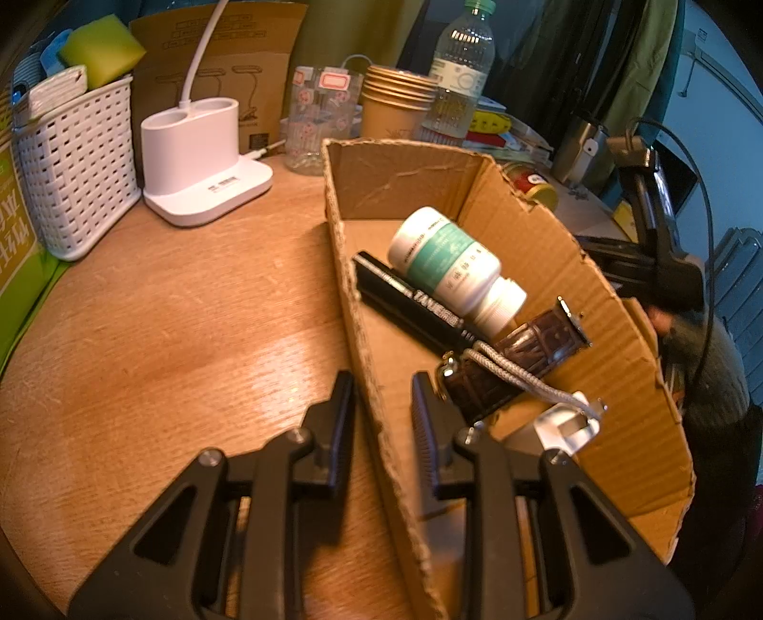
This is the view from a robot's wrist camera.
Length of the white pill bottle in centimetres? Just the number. 8
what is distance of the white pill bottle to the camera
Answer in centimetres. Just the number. 15
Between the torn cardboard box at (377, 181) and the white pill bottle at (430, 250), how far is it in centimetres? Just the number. 8
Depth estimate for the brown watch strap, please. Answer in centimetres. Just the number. 11
